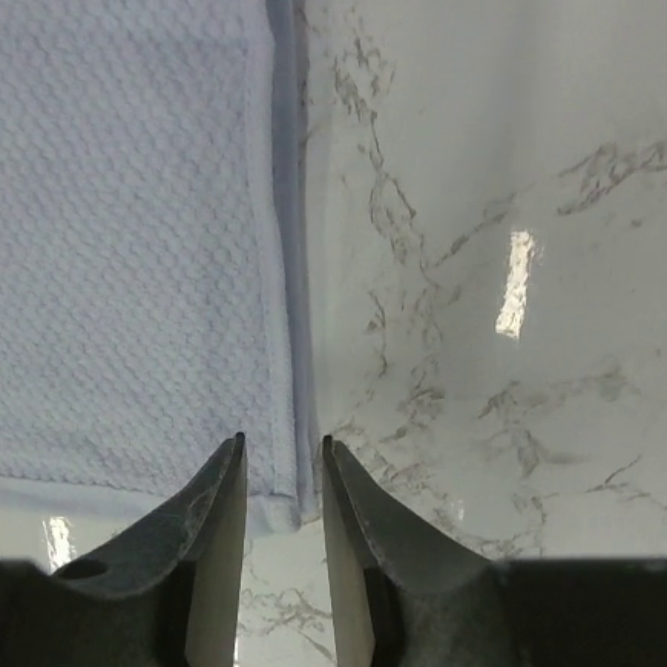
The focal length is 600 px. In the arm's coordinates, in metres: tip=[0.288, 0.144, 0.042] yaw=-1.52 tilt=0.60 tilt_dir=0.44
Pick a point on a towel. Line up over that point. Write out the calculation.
Towel: pixel (32, 230)
Where the gripper would land: (309, 407)
Error right in the image ≈ -0.088 m
Error up in the image ≈ 0.051 m
Image right, in the arm's axes = (cos(yaw), sin(yaw)) = (cos(-1.52), sin(-1.52)) = (0.051, -0.999)
Image up, in the arm's axes = (-sin(yaw), cos(yaw)) = (0.999, 0.051)
Move = error right × image right + error up × image up = -0.088 × (0.051, -0.999) + 0.051 × (0.999, 0.051) = (0.046, 0.091) m
Goal = tip + move = (0.288, 0.144) + (0.046, 0.091) = (0.334, 0.235) m
Length of the move = √(0.046² + 0.091²) = 0.102 m
Lined up before moving (within 0.02 m)? 0.102 ≥ 0.02, so no
